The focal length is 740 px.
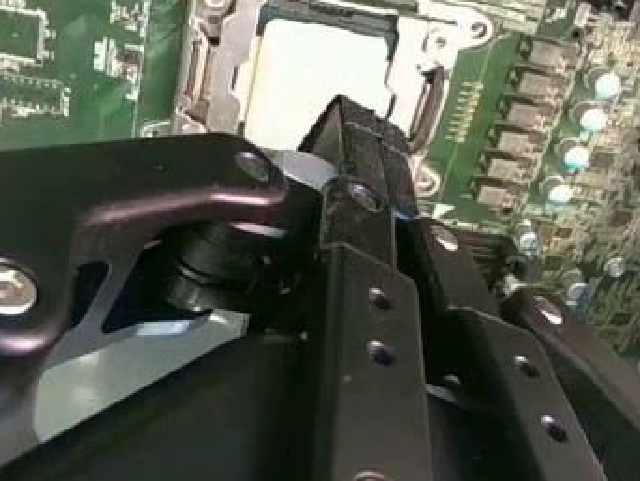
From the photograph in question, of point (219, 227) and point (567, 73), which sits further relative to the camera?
point (567, 73)

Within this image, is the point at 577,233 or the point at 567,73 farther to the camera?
the point at 577,233

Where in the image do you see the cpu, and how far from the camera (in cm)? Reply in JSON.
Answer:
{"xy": [313, 75], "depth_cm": 22.7}

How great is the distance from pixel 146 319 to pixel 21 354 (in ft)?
0.125

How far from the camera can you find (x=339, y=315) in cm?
8.9

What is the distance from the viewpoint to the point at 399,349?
0.291ft

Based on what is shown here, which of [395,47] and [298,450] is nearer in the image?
[298,450]

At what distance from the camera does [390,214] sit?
126 millimetres

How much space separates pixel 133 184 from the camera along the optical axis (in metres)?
0.095

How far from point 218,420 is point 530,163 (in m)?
0.205

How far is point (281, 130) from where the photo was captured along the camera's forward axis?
0.776 feet

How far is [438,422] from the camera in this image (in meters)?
0.093

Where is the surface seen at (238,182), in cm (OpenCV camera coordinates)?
(-1.2, -0.9, 10.9)

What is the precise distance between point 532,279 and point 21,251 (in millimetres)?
215

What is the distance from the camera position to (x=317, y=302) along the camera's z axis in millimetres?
95

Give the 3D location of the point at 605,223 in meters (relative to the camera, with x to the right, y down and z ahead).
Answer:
(0.105, -0.006, 0.275)

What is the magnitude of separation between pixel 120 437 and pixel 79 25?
18.2 centimetres

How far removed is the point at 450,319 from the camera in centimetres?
10.8
